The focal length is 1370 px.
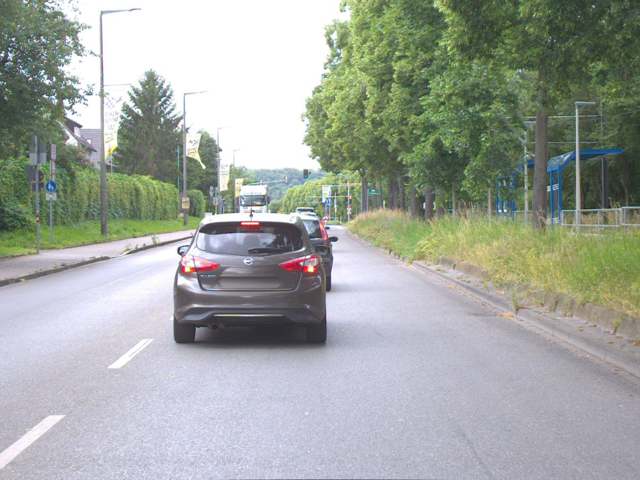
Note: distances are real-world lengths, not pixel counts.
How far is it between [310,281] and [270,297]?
19.2 inches

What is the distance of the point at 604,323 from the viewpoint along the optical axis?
1702cm

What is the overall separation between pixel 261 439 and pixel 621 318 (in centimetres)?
785

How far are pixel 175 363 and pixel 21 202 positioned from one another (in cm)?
4223

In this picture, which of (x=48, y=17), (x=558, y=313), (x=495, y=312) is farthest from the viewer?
(x=48, y=17)

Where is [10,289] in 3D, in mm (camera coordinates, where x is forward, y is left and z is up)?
(29290, 6618, -1041)

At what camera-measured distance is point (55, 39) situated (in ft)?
132

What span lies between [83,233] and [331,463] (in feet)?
167

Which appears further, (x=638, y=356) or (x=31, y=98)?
(x=31, y=98)

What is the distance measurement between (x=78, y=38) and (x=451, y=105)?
44.2 feet

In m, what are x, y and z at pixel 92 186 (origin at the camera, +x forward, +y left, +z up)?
(67.11, 11.14, 2.61)

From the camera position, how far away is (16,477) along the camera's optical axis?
26.6ft

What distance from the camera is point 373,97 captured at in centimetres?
6262

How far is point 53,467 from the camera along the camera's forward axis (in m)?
8.46

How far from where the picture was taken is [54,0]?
42.8 metres

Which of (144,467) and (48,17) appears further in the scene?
(48,17)

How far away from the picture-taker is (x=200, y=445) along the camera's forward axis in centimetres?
915

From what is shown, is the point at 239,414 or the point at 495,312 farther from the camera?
the point at 495,312

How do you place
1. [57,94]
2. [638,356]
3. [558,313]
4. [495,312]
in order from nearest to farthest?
[638,356]
[558,313]
[495,312]
[57,94]

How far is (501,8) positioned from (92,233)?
37.1 metres

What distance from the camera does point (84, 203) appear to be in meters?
65.6

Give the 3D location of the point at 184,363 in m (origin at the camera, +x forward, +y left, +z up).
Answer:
(14.19, 1.40, -1.27)

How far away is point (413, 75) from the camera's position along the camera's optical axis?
2118 inches
